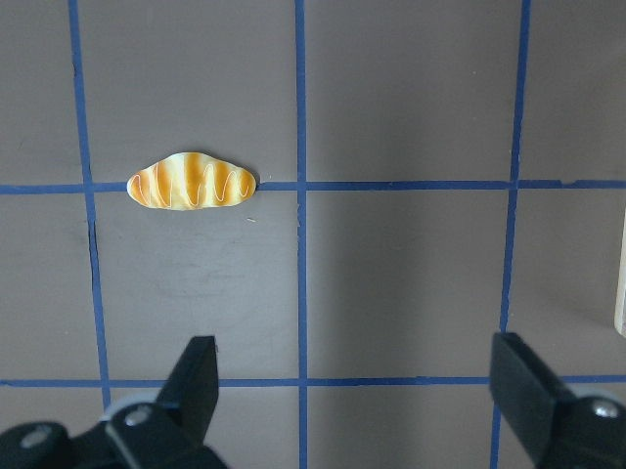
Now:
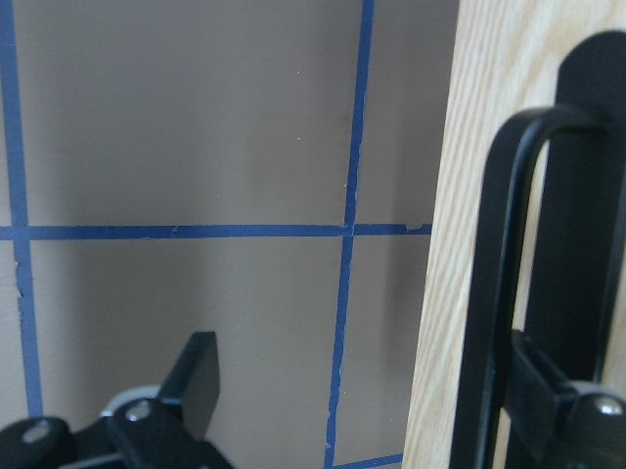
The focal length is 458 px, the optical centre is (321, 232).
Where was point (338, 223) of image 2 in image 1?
[506, 179]
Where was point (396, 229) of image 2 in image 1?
[552, 183]
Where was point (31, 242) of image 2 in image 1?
[307, 192]
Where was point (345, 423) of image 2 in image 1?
hidden
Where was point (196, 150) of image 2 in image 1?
[405, 131]
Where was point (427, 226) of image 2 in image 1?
[580, 181]
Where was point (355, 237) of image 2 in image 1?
[519, 190]
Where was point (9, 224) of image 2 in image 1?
[296, 180]
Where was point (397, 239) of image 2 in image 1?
[553, 192]
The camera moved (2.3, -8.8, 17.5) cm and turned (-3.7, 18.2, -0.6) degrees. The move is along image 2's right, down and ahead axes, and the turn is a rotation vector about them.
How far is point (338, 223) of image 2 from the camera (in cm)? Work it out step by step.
Same point in image 1: (506, 179)
Lens distortion: small
Corrected for the turn = (506, 179) rotated by (3.7, -18.2, 0.6) degrees = (353, 155)
Disparity in y = 155 - 223 = -68 px
Pixels from centre = 155 - 232 = -77 px
Depth = (focal length · move down - pixels from centre · move ahead) / disparity = (458 · (-8.8) - (-77) · 17.5) / (-68) = (-4030.4 - (-1347.5)) / (-68) = -2682.9 / (-68) = 39.5 cm
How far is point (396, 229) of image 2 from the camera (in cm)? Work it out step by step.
Same point in image 1: (552, 183)
Lens distortion: small
Corrected for the turn = (552, 183) rotated by (3.7, -18.2, 0.6) degrees = (392, 160)
Disparity in y = 160 - 229 = -69 px
Pixels from centre = 160 - 232 = -72 px
Depth = (focal length · move down - pixels from centre · move ahead) / disparity = (458 · (-8.8) - (-72) · 17.5) / (-69) = (-4030.4 - (-1260)) / (-69) = -2770.4 / (-69) = 40.2 cm
